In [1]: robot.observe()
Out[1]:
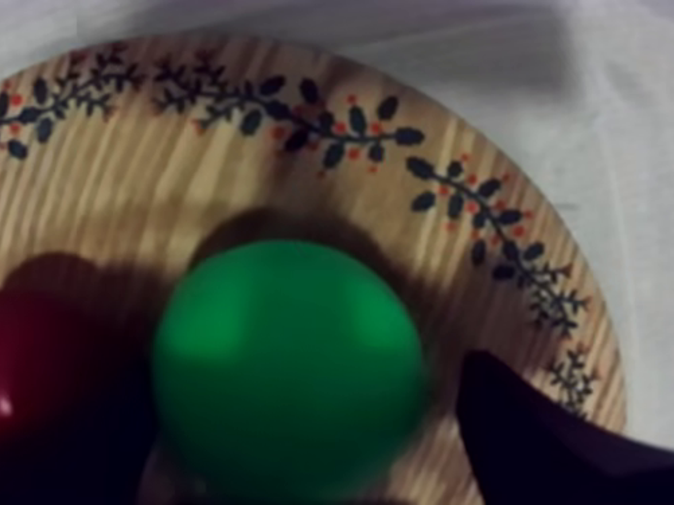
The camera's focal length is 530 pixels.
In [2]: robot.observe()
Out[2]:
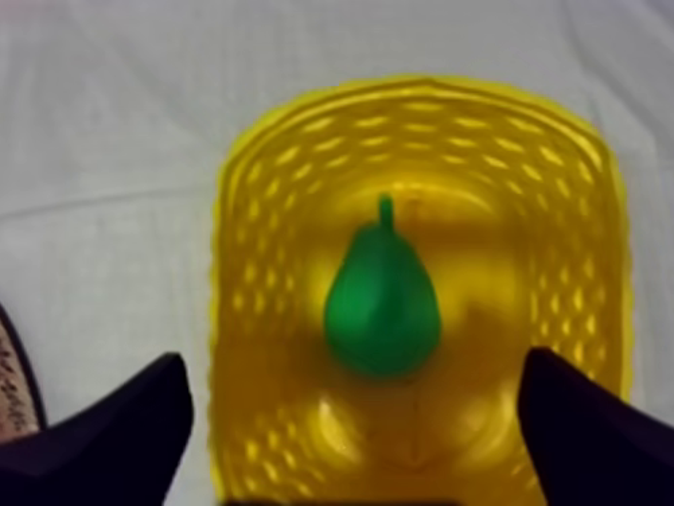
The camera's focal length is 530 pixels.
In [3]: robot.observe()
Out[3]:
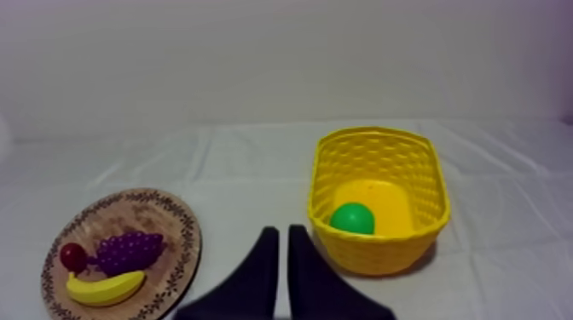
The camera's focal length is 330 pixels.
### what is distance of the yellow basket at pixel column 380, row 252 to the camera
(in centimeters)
36.5

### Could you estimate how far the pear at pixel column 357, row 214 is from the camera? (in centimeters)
43.7

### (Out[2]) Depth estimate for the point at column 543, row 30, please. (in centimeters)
32.0

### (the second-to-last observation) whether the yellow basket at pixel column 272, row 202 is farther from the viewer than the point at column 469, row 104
yes

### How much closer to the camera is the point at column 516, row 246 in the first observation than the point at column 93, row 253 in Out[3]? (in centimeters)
32.2

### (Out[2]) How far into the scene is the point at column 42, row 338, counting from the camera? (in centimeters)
32.1

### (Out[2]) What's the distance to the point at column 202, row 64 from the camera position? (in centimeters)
33.9

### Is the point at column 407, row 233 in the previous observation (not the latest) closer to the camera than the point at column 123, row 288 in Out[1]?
no

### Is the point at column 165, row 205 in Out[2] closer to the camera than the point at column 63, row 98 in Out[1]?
no

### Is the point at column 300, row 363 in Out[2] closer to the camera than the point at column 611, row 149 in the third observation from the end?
no

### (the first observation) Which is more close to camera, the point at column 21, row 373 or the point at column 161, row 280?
point at column 21, row 373

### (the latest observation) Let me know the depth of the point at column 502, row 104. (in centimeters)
67.2

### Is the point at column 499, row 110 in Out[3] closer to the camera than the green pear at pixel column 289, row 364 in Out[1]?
no

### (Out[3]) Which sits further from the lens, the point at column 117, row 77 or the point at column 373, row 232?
point at column 117, row 77

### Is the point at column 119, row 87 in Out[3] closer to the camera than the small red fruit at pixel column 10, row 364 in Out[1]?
no

